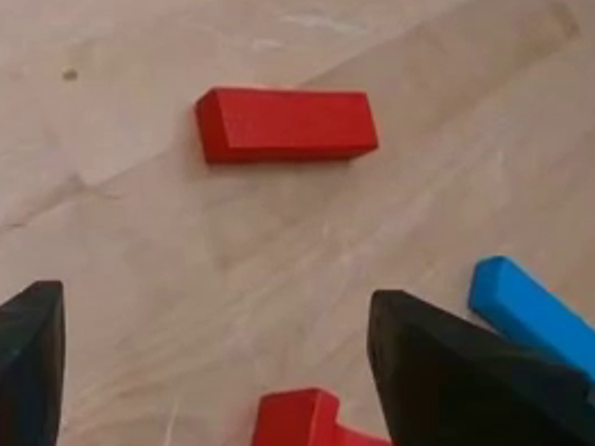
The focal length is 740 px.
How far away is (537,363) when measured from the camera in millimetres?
87

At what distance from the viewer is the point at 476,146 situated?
376mm

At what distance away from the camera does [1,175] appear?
21.7cm

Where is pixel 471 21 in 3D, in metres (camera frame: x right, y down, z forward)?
(0.089, -0.107, 0.407)

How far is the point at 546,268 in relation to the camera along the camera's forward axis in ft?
1.25

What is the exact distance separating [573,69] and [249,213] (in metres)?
0.27

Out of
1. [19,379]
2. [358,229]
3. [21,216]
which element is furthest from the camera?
[358,229]

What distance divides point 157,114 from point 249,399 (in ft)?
0.35

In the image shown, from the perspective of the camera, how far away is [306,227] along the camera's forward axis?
29.1cm

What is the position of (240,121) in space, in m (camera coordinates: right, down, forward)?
(-0.021, -0.037, 0.266)

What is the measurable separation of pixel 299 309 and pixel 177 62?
0.10 m

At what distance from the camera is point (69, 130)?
0.24m

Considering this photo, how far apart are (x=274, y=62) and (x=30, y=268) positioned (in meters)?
0.14

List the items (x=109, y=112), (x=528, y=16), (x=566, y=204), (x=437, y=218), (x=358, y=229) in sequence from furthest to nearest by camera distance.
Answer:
1. (x=528, y=16)
2. (x=566, y=204)
3. (x=437, y=218)
4. (x=358, y=229)
5. (x=109, y=112)

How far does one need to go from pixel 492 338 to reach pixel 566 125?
0.37m

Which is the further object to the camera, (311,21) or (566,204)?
(566,204)

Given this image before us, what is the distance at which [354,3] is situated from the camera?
1.148ft

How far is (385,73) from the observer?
1.144 feet

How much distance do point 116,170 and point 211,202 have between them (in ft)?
0.13

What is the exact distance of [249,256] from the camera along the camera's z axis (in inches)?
10.62

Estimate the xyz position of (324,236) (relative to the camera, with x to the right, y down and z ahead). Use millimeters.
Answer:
(9, 5, 296)

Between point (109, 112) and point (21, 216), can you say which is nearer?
point (21, 216)

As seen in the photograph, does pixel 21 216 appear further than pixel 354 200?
No
